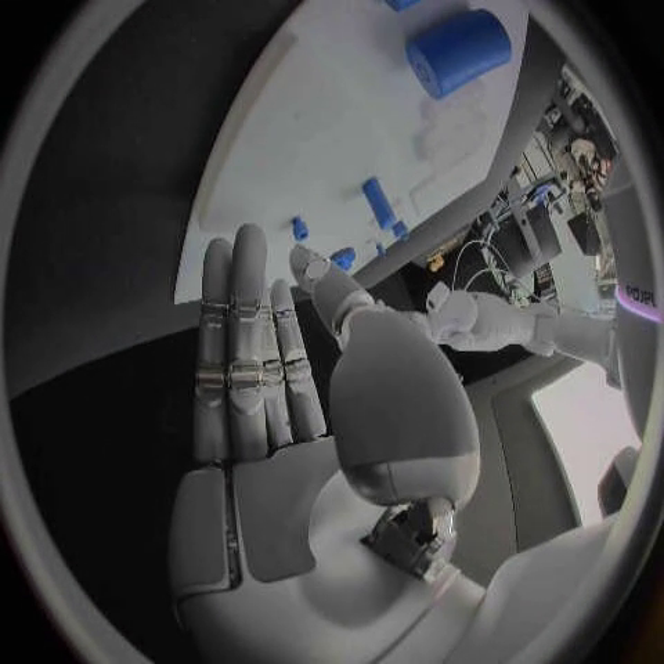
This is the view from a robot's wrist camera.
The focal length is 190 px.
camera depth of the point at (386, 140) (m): 0.110
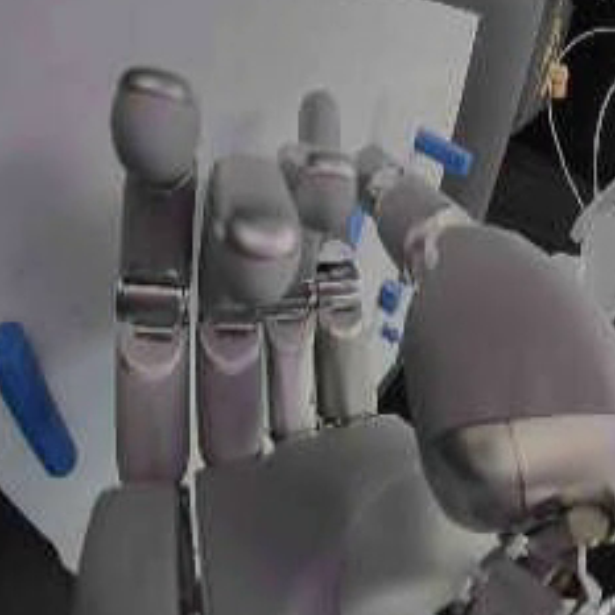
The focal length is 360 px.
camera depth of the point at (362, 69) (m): 0.164
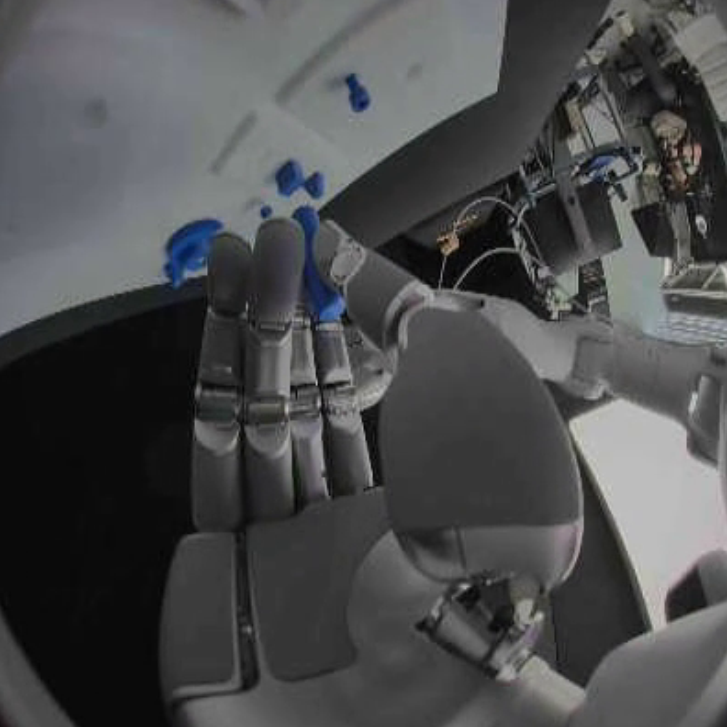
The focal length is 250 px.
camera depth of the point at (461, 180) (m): 0.421
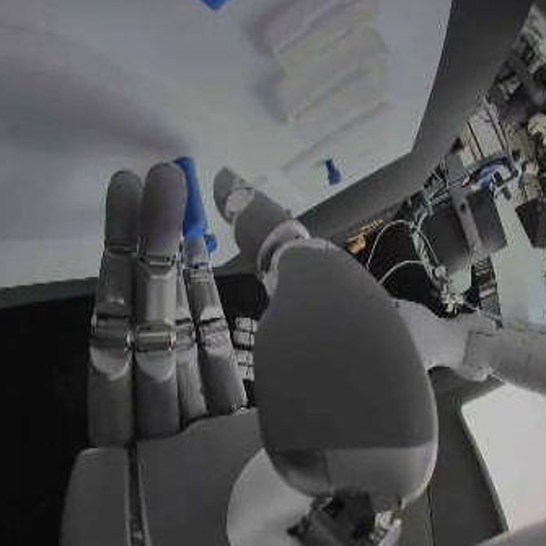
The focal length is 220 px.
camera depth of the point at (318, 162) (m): 0.212
